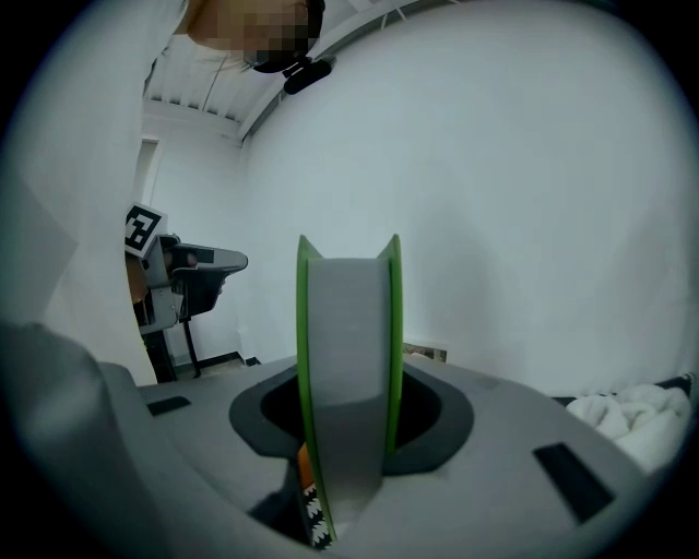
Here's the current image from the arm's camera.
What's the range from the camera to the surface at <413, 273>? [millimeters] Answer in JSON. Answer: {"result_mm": 516}
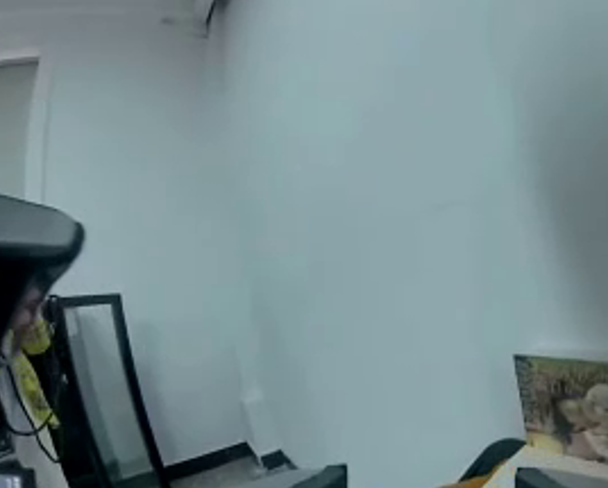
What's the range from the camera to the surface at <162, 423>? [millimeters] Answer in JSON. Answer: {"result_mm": 1775}
